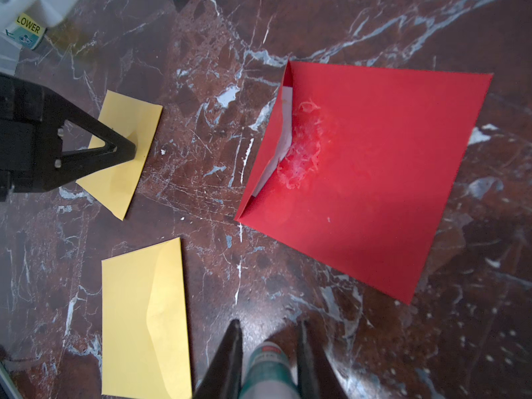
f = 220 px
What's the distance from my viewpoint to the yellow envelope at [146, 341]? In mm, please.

Approx. 182 millimeters

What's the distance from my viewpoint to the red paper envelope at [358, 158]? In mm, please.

Approx. 127 millimeters

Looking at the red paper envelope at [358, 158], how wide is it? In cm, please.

Approx. 10.8 centimeters

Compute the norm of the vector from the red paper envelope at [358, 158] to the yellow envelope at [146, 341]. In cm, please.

Approx. 20.6 centimeters

